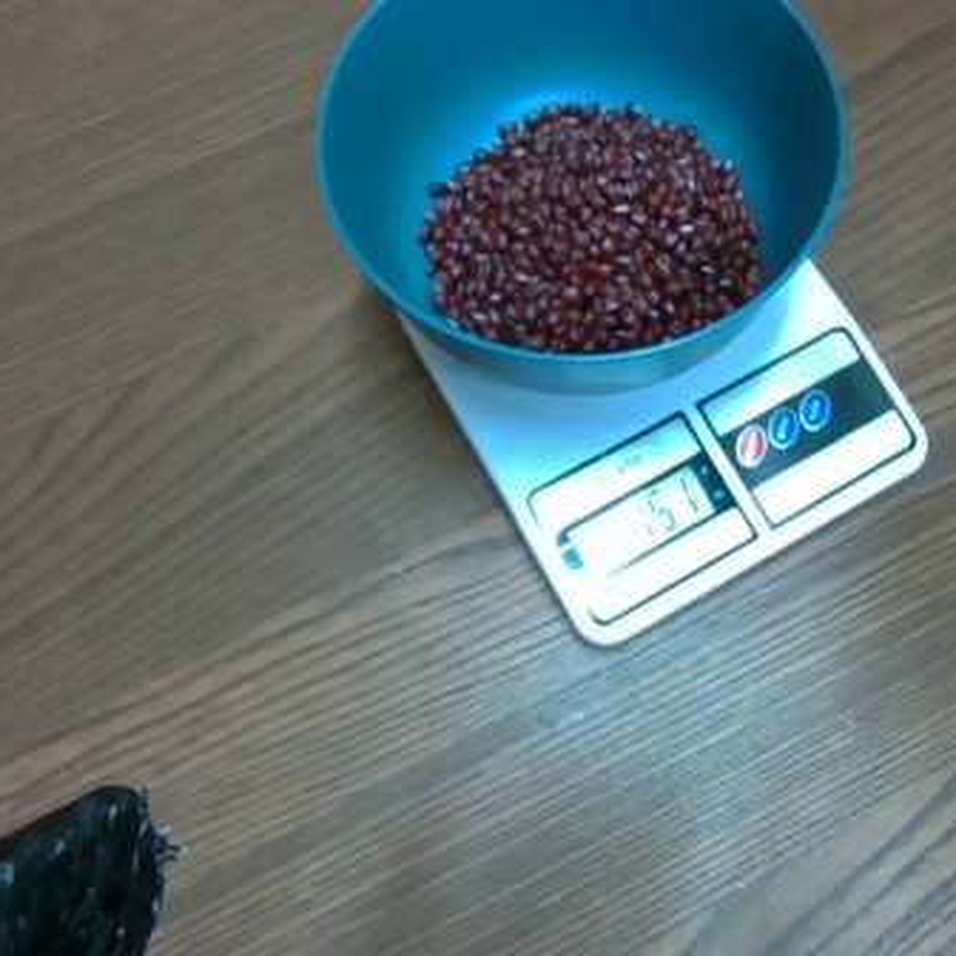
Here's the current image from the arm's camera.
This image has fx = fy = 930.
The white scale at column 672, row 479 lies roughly twenty-five centimetres from the fingertips.
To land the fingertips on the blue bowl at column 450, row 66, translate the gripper six centimetres to the left, seven centimetres up and thirty-one centimetres forward.
